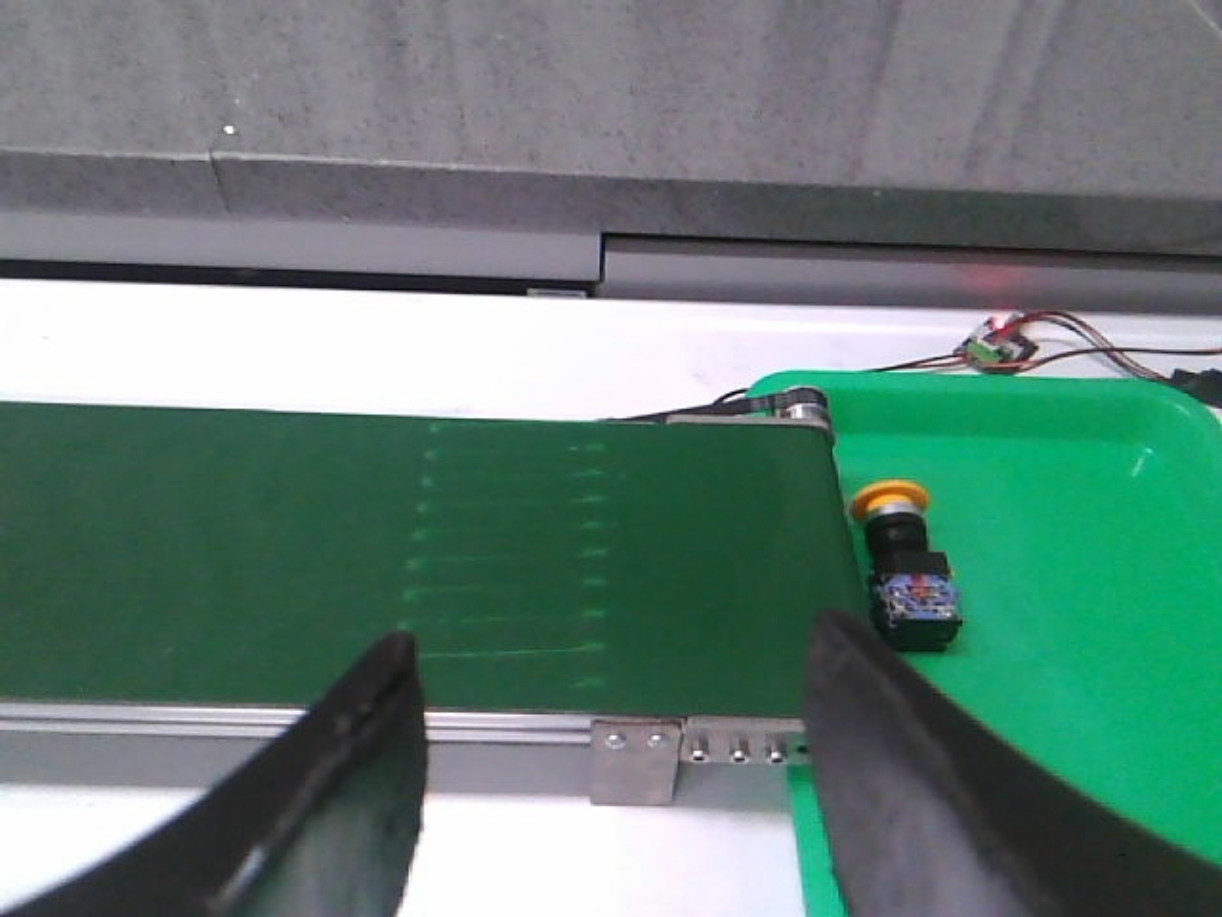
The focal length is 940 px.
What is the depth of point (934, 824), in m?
0.075
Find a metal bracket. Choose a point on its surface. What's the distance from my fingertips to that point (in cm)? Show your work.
Where the fingertips would meet: at (628, 694), depth ≈ 11.7 cm
Metal bracket: at (634, 753), depth ≈ 35.4 cm
Forward = object depth - fingertip depth = 35.4 - 11.7 = 23.7 cm
Right of the fingertips ≈ 0.8 cm
Down from the fingertips ≈ 8.7 cm
Distance = √(forward² + right² + down²) = √(23.7² + 0.8² + 8.7²) = 25.3 cm
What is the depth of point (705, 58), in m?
0.631
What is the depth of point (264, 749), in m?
0.083
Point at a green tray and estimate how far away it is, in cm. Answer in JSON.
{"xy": [1075, 511], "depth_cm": 49.9}
